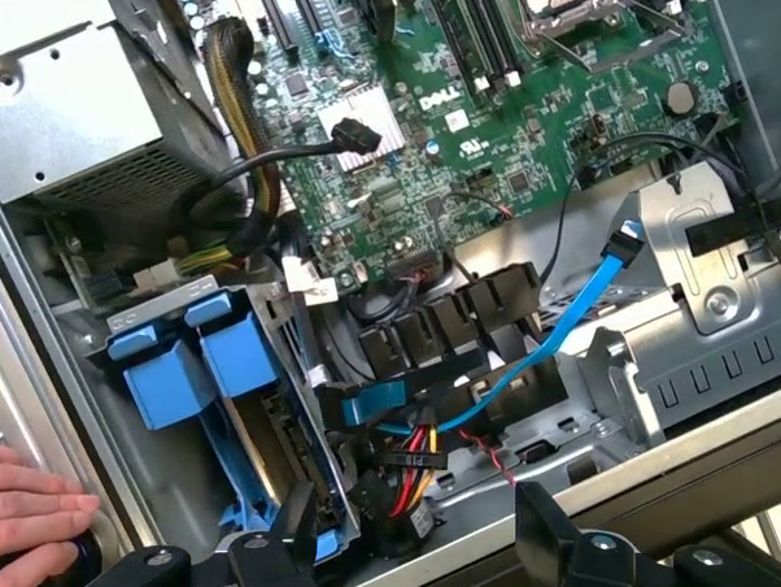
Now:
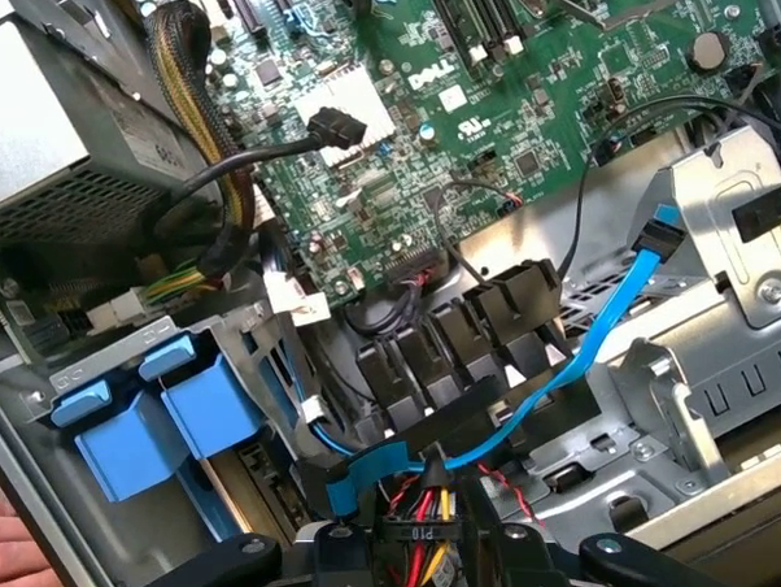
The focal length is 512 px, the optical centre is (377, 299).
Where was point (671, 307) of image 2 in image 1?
[633, 310]
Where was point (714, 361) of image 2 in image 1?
[667, 360]
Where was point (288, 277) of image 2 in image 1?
[303, 262]
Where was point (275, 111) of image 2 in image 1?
[300, 118]
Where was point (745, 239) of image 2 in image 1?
[694, 254]
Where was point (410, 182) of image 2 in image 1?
[414, 191]
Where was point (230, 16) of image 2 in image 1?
[266, 34]
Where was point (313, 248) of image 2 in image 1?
[324, 242]
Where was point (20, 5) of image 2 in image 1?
[117, 14]
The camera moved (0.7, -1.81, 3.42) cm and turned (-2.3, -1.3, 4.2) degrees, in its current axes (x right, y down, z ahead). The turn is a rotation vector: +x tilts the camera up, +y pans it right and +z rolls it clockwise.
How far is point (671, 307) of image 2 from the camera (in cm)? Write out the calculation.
Same point in image 1: (633, 310)
Lens distortion: small
With the camera's turn undone = (633, 310) rotated by (2.3, 1.3, -4.2) degrees = (647, 270)
Disparity in y = 270 - 307 = -37 px
Pixels from centre = 270 - 299 = -29 px
Depth = (focal length · move down - pixels from centre · move ahead) / disparity = (512 · (-1.81) - (-29) · 3.42) / (-37) = (-926.72 - (-99.18)) / (-37) = -827.54 / (-37) = 22.4 cm
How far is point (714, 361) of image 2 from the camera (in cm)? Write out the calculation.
Same point in image 1: (667, 360)
Lens distortion: small
With the camera's turn undone = (667, 360) rotated by (2.3, 1.3, -4.2) degrees = (685, 318)
Disparity in y = 318 - 361 = -43 px
Pixels from centre = 318 - 299 = 19 px
Depth = (focal length · move down - pixels from centre · move ahead) / disparity = (512 · (-1.81) - 19 · 3.42) / (-43) = (-926.72 - 64.98) / (-43) = -991.7 / (-43) = 23.1 cm
